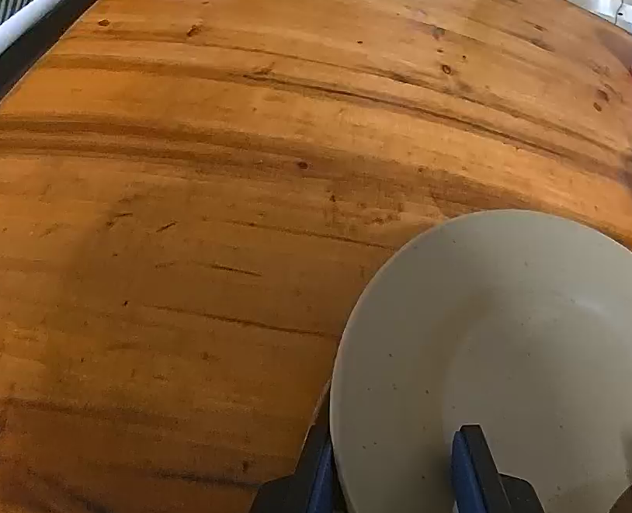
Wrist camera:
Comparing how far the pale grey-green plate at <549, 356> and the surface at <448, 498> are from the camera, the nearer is the surface at <448, 498>.
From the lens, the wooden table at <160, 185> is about 21.0 centimeters away.
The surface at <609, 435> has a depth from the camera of 12.7 centimeters.
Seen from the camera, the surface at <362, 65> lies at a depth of 29.6 centimeters.
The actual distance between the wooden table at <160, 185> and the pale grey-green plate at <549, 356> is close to 17.6 centimeters.
